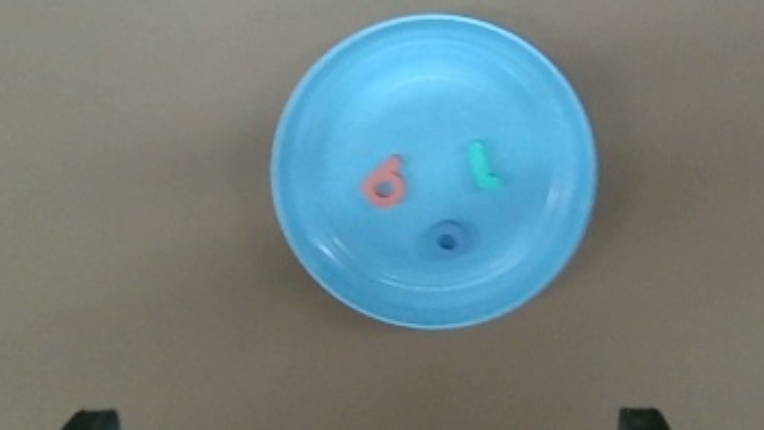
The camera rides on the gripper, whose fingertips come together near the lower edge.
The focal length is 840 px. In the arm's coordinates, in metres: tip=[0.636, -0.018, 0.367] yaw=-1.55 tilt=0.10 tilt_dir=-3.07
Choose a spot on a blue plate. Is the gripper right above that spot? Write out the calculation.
Blue plate: pixel (435, 155)
Spot straight below the gripper: (405, 102)
Offset right in the image ~ 0.017 m
Offset up in the image ~ -0.034 m
Image right, in the arm's axes = (cos(yaw), sin(yaw)) = (cos(-1.55), sin(-1.55)) = (0.021, -1.000)
Image up, in the arm's axes = (-sin(yaw), cos(yaw)) = (1.000, 0.021)
Move = offset right * image right + offset up * image up = 0.017 * (0.021, -1.000) + (-0.034) * (1.000, 0.021) = (-0.034, -0.018) m
New position = tip + move = (0.636, -0.018) + (-0.034, -0.018) = (0.602, -0.036) m
Length of the move = sqrt((-0.034)**2 + (-0.018)**2) = 0.038 m
Lined up (within 0.02 m)? 0.038 >= 0.02, so no
